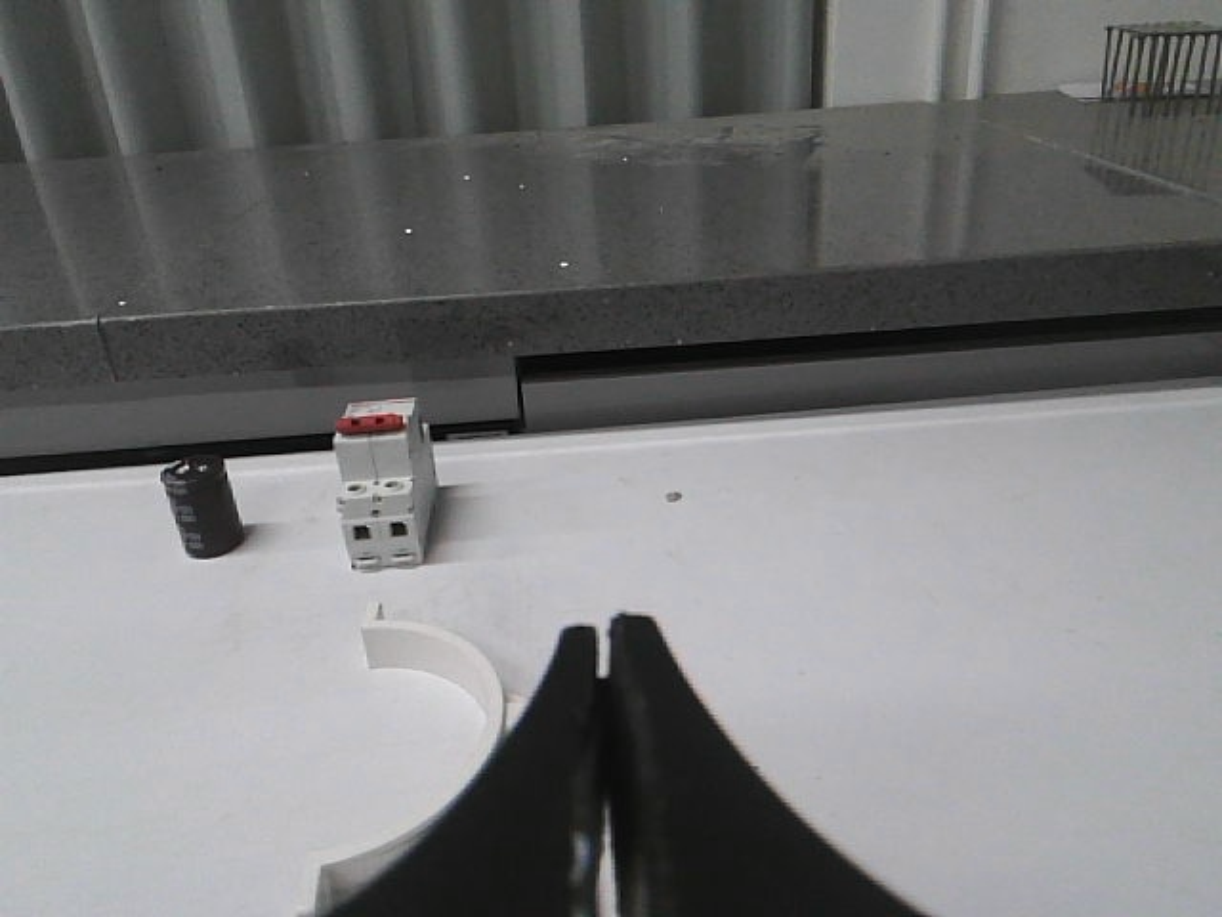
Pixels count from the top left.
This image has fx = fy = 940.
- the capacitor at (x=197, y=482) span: 0.053 m
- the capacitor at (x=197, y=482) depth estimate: 0.472 m
